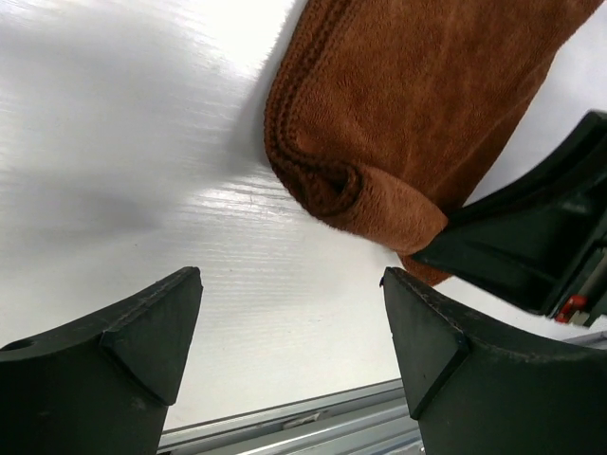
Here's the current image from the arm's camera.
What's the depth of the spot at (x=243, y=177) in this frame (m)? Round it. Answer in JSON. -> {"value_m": 0.18}
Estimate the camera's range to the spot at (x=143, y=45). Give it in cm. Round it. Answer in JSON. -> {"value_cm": 14}
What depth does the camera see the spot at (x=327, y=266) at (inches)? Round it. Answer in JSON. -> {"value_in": 9}
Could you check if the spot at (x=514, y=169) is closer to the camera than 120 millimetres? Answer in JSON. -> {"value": false}
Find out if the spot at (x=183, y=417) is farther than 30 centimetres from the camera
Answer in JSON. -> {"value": false}
